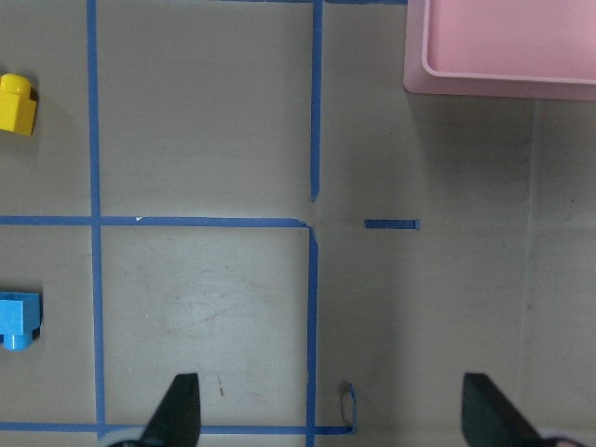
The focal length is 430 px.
what's the side-to-side gap from the fingers to the yellow block at [17, 101]
Answer in cm. No need to be exact.
=> left by 30 centimeters
How far to the left or right of where the gripper is pointing is the blue block at [19, 320]? Answer in cm. No need to be exact.
=> left by 31 centimeters
Up or down, going by the wrist camera, to point the end effector at the yellow block at [17, 101]?
=> up
